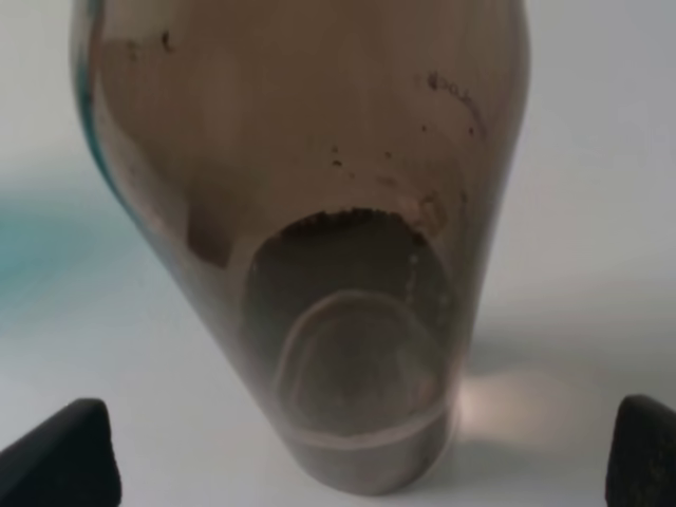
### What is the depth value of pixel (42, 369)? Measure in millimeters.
250 mm

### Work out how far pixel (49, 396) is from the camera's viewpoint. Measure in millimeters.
245 mm

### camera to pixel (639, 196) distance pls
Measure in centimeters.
27.0 cm

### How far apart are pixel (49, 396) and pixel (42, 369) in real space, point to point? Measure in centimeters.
1.2 cm

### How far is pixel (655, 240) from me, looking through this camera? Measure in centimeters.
25.9 cm

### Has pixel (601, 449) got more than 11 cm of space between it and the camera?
yep

